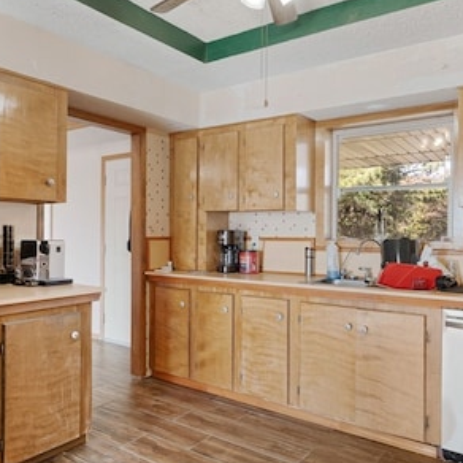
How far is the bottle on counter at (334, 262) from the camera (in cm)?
343.9
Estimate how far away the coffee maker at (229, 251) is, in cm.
397.1
